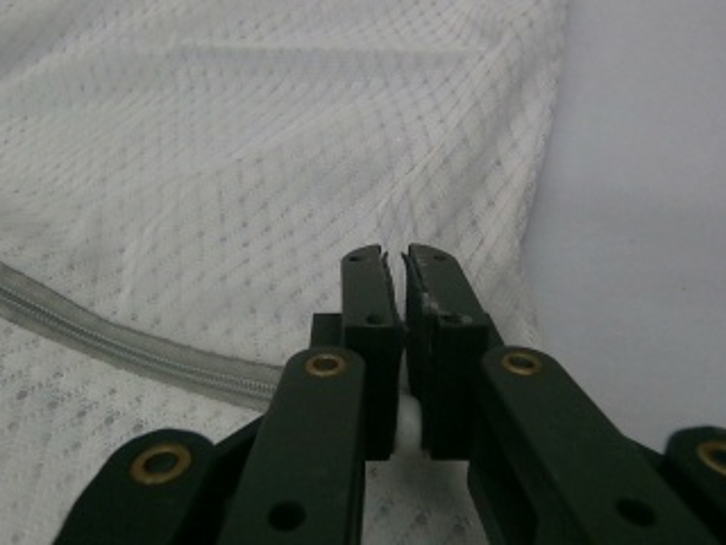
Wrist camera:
Prompt: Which one is closer up, the spot at [300, 464] or the spot at [525, 116]? Answer in a sentence.
Response: Weighing the spot at [300, 464] against the spot at [525, 116] for camera distance, the nearer is the spot at [300, 464].

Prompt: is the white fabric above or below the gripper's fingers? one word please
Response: below

Prompt: What's the length of the vector from the spot at [525, 116] to the zipper at [80, 325] (mm)? No need to be exact. Answer in a sentence.
Response: The actual distance between the spot at [525, 116] and the zipper at [80, 325] is close to 136mm.

Prompt: How far does the zipper at [80, 325] lie from the point of view of this shot (mm)? No need to be exact. Answer in a sentence.
Response: The estimated depth of the zipper at [80, 325] from the camera is 131mm.

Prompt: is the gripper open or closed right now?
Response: the gripper is almost fully closed, with just a narrow gap between its fingers.

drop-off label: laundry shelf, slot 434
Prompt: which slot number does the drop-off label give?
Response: the label says slot 434.

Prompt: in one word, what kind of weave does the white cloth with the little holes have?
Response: mesh

